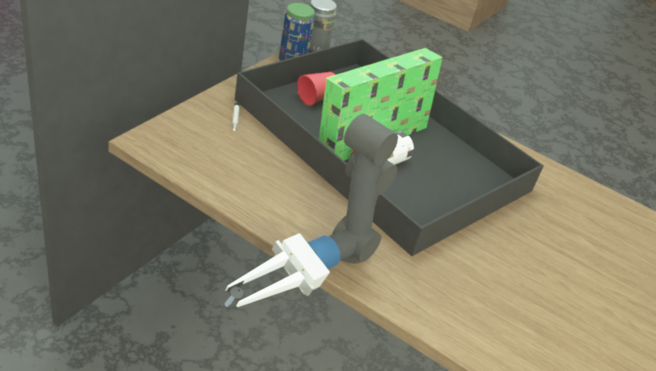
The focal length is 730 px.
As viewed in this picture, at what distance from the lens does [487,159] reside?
1707 mm

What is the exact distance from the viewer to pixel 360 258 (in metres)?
1.295

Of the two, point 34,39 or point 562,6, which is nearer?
point 34,39

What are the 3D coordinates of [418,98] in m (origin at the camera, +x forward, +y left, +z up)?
(1.671, -0.209, 0.200)

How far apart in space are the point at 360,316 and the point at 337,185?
894 millimetres

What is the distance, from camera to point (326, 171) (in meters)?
1.536

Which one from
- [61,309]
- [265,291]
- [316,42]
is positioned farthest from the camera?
[61,309]

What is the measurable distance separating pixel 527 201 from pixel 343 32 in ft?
7.654

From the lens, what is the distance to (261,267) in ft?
3.868

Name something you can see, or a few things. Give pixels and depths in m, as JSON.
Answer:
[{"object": "box", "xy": [380, 97], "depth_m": 1.570}]

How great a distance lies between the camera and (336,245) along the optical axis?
1.251 meters

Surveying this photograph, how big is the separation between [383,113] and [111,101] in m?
0.691

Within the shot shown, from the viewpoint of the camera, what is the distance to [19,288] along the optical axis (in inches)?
85.13

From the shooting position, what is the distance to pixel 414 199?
154.6 cm

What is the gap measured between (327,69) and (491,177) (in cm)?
51.8

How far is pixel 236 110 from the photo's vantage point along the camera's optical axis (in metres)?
1.666

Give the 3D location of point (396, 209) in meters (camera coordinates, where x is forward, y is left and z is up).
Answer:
(1.401, -0.132, -0.045)

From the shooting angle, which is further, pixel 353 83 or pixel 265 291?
pixel 353 83
